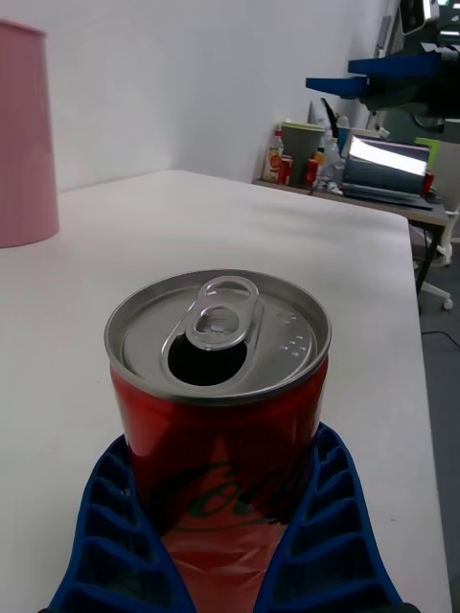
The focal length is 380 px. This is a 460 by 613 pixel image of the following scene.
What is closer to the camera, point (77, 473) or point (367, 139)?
point (77, 473)

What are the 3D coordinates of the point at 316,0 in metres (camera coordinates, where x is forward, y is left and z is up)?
(1.610, -0.380, 1.331)

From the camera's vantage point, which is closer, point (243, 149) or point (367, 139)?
point (243, 149)

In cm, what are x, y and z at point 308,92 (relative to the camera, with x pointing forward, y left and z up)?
(193.8, -41.2, 112.1)

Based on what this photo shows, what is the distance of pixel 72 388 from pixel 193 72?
37.05 inches

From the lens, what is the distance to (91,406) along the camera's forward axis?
23.8 cm

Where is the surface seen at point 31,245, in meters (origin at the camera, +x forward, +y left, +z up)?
(0.454, 0.239, 0.076)

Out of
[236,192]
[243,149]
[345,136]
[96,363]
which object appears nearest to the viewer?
[96,363]

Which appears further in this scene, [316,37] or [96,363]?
[316,37]

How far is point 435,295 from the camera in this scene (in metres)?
2.480

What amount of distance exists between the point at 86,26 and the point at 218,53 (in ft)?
1.690

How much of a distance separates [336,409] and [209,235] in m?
0.362

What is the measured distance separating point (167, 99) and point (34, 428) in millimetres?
864

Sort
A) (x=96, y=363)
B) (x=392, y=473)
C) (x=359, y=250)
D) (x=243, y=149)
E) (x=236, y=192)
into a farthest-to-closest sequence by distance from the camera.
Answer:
(x=243, y=149) → (x=236, y=192) → (x=359, y=250) → (x=96, y=363) → (x=392, y=473)

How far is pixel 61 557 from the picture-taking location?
15.9 centimetres

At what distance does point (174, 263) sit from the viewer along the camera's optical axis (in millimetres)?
455

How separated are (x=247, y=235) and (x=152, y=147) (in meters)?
0.456

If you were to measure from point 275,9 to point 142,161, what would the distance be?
0.873 meters

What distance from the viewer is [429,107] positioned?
50.2 centimetres

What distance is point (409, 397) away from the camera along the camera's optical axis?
0.283 metres

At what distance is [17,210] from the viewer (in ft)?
1.410

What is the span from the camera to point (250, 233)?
58.9 cm

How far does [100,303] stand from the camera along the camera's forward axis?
0.354 metres
